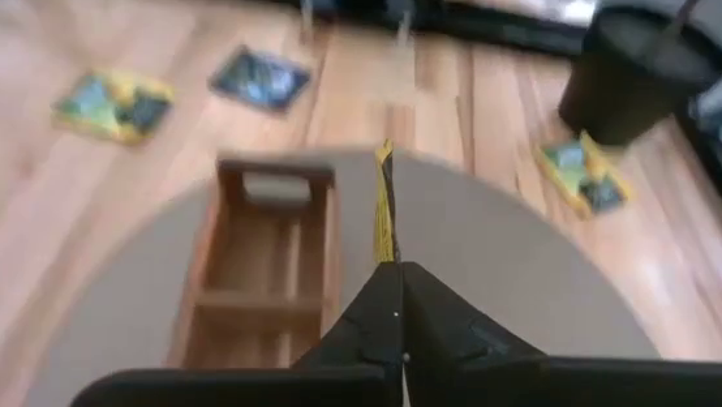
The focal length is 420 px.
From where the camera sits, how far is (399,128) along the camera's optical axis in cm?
38.6

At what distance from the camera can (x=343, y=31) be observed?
46.7 centimetres

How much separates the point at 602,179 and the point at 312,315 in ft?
0.990

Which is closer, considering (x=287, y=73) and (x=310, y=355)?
(x=310, y=355)

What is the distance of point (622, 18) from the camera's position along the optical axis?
0.389m

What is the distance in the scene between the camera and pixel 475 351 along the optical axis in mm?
63

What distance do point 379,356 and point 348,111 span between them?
345 millimetres

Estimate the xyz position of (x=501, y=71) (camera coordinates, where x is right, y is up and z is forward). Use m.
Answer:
(0.155, 0.146, 0.470)

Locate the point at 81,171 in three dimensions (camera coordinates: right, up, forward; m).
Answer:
(-0.202, 0.023, 0.304)

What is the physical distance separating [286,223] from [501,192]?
18.2cm

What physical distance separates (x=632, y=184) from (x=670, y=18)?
0.503 ft

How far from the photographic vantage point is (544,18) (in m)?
0.522

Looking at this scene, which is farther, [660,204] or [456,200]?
[660,204]

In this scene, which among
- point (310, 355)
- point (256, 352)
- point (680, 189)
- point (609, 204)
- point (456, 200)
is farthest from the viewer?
point (680, 189)

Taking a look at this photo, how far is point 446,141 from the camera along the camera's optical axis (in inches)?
15.15

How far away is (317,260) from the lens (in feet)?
0.910

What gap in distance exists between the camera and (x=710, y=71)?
13.86 inches
